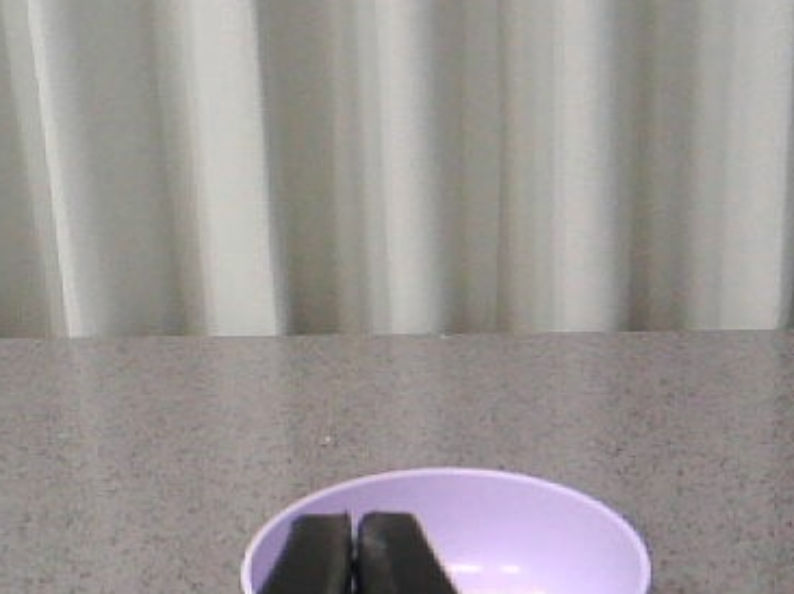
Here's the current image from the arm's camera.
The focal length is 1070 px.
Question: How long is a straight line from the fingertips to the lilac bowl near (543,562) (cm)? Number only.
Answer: 29.3

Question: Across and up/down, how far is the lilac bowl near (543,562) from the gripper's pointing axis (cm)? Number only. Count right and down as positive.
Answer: [7.1, 15.5]

